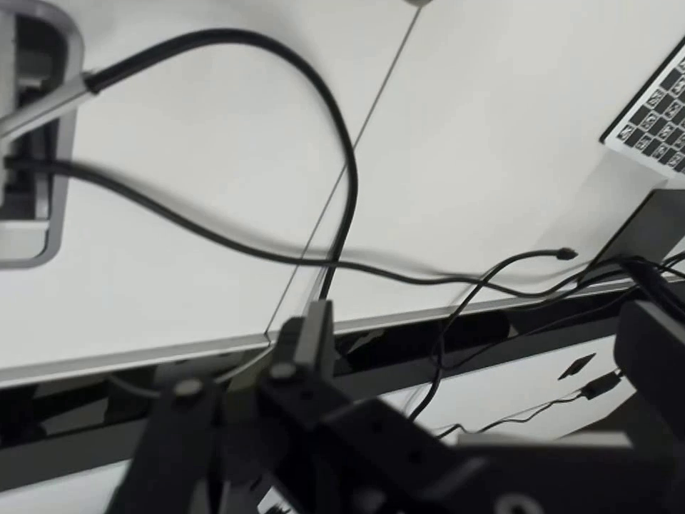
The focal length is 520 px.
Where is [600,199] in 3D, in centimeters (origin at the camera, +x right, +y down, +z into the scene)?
(32.1, -7.2, 63.4)

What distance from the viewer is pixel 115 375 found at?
1.496ft

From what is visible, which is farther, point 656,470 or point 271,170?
point 271,170

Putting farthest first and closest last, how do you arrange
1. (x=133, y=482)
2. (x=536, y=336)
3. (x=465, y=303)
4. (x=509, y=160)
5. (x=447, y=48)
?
(x=536, y=336)
(x=465, y=303)
(x=509, y=160)
(x=447, y=48)
(x=133, y=482)

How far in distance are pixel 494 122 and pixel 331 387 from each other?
1.231ft

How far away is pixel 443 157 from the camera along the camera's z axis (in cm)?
43.6

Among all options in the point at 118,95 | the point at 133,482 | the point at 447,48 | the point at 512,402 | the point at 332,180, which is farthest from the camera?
the point at 512,402

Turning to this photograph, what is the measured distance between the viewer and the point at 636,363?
14.5 cm

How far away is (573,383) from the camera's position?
4.337 ft

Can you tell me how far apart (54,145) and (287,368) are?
0.233 metres

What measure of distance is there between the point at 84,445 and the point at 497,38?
1.669ft

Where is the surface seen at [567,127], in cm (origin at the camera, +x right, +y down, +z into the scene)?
(21.5, -12.4, 48.8)

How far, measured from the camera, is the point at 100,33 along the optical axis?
0.256 metres

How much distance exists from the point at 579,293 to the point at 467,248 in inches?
14.49

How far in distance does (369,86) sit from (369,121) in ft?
0.093

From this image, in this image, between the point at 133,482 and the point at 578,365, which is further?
the point at 578,365

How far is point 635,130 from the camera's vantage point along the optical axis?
21.11 inches

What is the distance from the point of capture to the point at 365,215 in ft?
1.450

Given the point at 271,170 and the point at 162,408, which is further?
the point at 271,170

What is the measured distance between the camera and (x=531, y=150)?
0.489 meters

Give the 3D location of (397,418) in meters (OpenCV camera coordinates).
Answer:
(0.010, 0.029, 0.092)

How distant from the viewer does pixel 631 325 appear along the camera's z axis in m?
0.148

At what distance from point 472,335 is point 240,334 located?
0.473m
